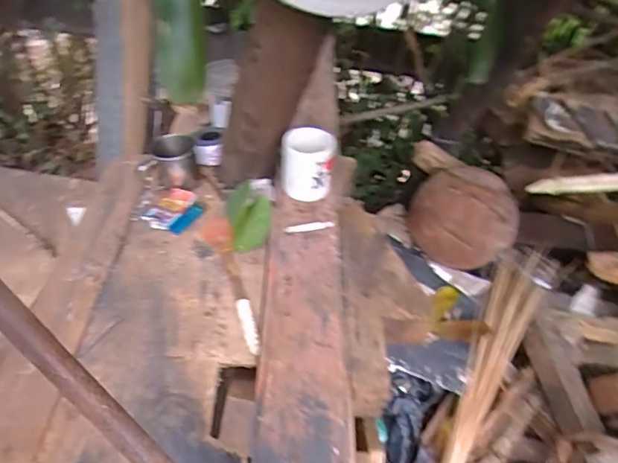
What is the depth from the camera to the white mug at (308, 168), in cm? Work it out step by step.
Edge pixels: (307, 126), (307, 202)
Physical size across the view ≈ 13.0 cm
Size in pixels = 202 − 126 = 76 px
Focal length ≈ 490 px
Distance = focal length × physical size / size in pixels = 490 × 13.0 / 76 = 83.8 cm
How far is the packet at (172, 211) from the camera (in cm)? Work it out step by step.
Edge pixels: (152, 228), (193, 192)
Physical size across the view ≈ 9.6 cm
Size in pixels = √((193 − 152)² + (228 − 192)²) = 55 px
Distance = focal length × physical size / size in pixels = 490 × 9.6 / 55 = 85.5 cm
